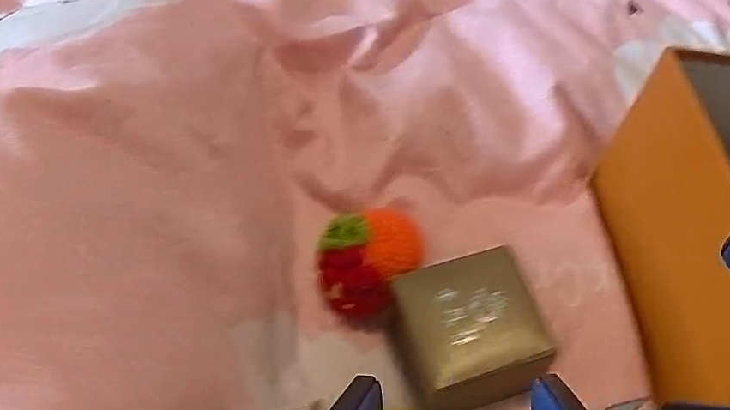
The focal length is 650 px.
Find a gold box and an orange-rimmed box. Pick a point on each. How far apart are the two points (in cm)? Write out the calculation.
Gold box: pixel (475, 337), depth ~ 26.0 cm
Orange-rimmed box: pixel (722, 337), depth ~ 25.5 cm
Difference across the image ~ 10.5 cm
Depth difference = 26.0 - 25.5 = 0.5 cm
Total distance = sqrt(difference across the image**2 + depth difference**2) = sqrt(10.5**2 + 0.5**2) = 10.5 cm
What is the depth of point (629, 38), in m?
0.392
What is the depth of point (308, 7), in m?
0.331
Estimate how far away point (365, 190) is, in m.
0.309
